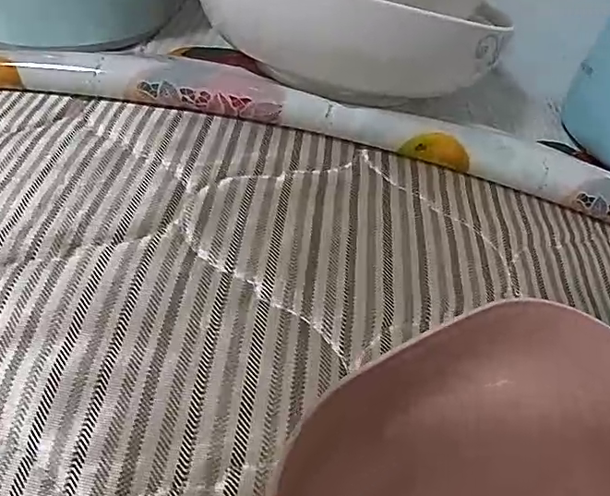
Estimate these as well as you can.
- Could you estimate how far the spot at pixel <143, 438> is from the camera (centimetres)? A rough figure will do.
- 16 cm from the camera.
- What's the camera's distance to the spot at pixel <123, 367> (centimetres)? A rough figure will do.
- Around 18 cm.
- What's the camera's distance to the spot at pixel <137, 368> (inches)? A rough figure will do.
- 7 in, roughly.
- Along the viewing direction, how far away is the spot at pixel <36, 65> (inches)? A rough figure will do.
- I'd estimate 11 in.
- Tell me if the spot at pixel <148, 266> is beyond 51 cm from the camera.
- No
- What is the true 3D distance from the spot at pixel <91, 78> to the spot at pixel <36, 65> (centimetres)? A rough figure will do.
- Just about 4 cm.
